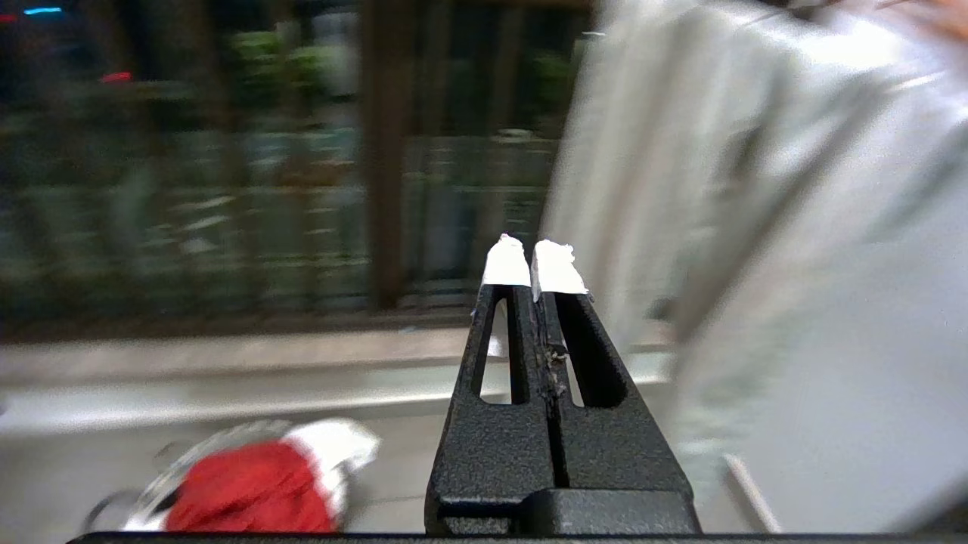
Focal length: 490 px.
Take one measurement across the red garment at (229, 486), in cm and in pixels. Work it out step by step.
Physical size ≈ 23.1 cm
Endpoints: (181, 486), (315, 487)
Size in the image = √((315 − 181)² + (487 − 486)²) = 134 px
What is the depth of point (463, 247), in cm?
122.4
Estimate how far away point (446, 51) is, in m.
0.926
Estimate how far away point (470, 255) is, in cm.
124.1
